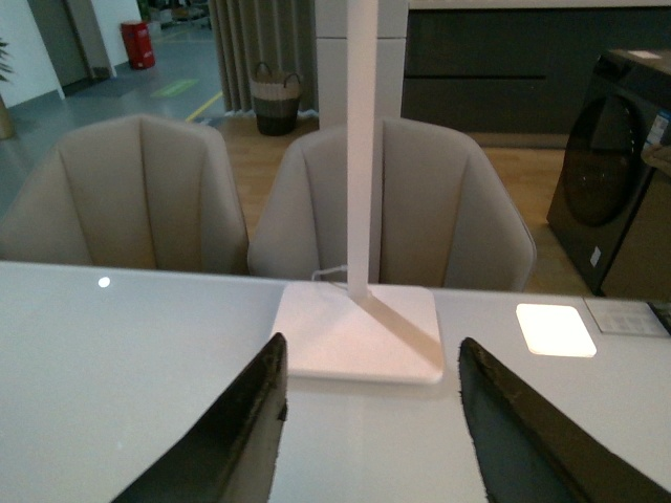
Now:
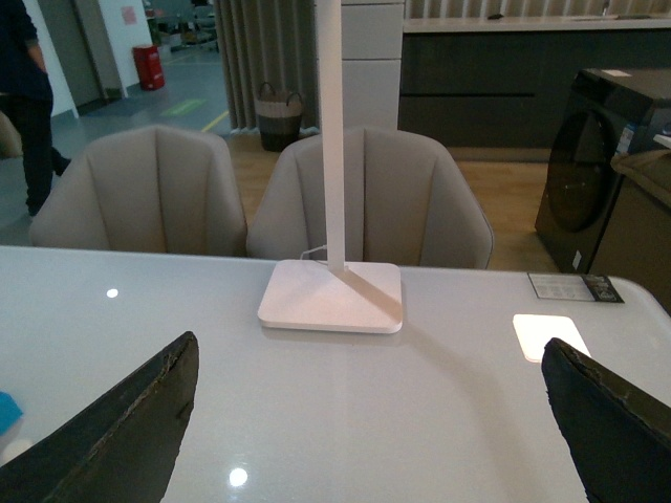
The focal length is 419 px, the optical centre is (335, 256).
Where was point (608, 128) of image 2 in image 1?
[637, 115]
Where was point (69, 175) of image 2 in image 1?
[39, 173]
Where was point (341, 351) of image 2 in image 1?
[368, 404]
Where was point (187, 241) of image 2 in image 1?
[179, 249]
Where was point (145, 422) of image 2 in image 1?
on the gripper
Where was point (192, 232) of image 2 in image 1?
[184, 239]
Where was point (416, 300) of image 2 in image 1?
[453, 332]
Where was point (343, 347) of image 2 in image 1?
[370, 398]
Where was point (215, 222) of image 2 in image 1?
[211, 229]
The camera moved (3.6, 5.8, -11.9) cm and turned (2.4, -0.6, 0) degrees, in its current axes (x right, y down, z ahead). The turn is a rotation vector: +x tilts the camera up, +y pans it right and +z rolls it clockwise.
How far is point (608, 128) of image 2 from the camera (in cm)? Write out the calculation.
Same point in image 1: (637, 115)
Lens distortion: small
Corrected for the turn = (637, 115) rotated by (-2.4, 0.6, 0) degrees = (640, 133)
Disparity in x = 640 - 608 = 32 px
Pixels from centre = 640 - 335 = 305 px
Depth = (focal length · move right - pixels from centre · move ahead) / disparity = (419 · 3.6 - 305 · (-11.9)) / 32 = (1508.4 - (-3629.5)) / 32 = 5137.9 / 32 = 160.6 cm
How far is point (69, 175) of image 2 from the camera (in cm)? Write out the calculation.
Same point in image 1: (39, 173)
Lens distortion: small
Corrected for the turn = (39, 173) rotated by (-2.4, 0.6, 0) degrees = (48, 192)
Disparity in x = 48 - 69 = -21 px
Pixels from centre = 48 - 335 = -287 px
Depth = (focal length · move right - pixels from centre · move ahead) / disparity = (419 · 3.6 - (-287) · (-11.9)) / (-21) = (1508.4 - 3415.3) / (-21) = -1906.9 / (-21) = 90.8 cm
